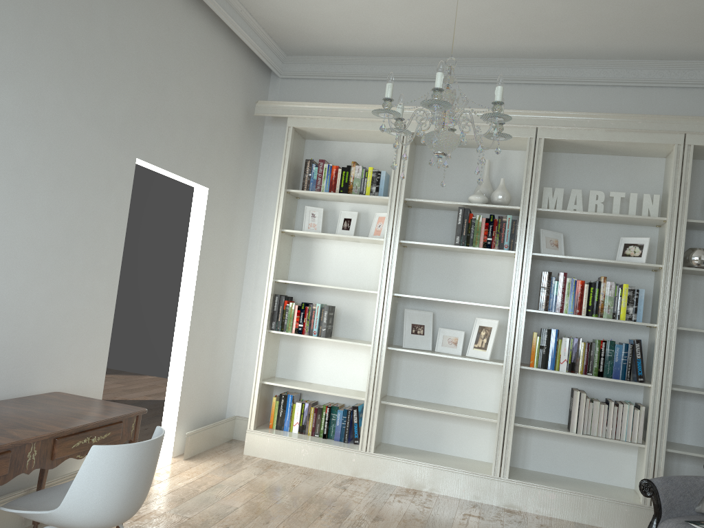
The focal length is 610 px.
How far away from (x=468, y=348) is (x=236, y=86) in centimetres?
272

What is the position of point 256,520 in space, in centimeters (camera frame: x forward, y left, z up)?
(347, 55, -146)

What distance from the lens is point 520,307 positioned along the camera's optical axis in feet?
14.2

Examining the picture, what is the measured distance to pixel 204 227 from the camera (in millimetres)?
4564

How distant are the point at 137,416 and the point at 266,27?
3.20m

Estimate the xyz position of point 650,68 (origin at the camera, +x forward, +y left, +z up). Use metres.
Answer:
(4.56, -2.23, 1.46)

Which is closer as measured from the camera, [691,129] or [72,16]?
[72,16]

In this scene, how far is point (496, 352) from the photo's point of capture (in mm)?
4719

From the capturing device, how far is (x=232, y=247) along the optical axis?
5.04 m

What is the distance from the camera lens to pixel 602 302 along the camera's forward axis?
4.28 metres

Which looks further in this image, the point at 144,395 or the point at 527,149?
the point at 144,395

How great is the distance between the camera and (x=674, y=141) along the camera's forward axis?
4.17m

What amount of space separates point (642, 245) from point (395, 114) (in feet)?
8.47

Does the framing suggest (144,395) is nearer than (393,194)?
No

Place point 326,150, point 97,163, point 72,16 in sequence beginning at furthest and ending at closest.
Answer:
point 326,150 → point 97,163 → point 72,16

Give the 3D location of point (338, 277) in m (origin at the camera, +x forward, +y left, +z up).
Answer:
(5.10, 0.11, -0.11)

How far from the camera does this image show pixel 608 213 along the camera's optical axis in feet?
14.1

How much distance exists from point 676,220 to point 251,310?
11.0 feet

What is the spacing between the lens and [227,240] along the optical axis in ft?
16.2

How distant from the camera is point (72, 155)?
10.4 feet

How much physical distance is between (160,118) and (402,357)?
2.55m

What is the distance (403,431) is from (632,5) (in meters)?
3.40

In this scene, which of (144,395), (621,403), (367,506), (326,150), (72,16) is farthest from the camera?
(144,395)
